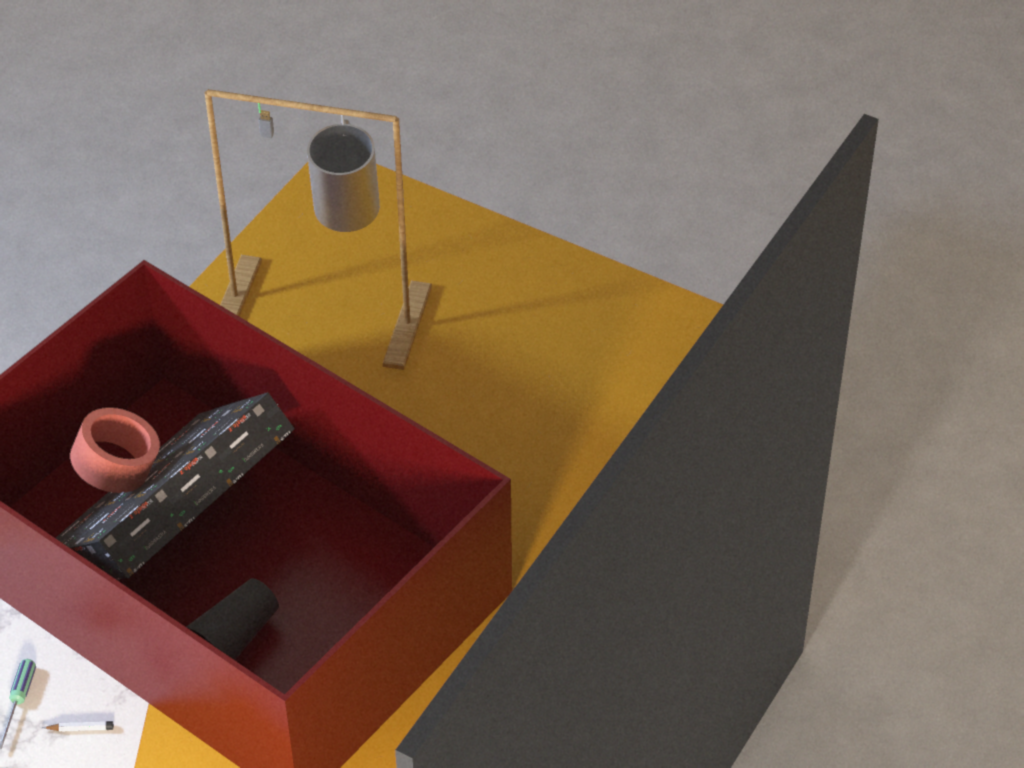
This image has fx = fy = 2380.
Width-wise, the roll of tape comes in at 0.3 feet.
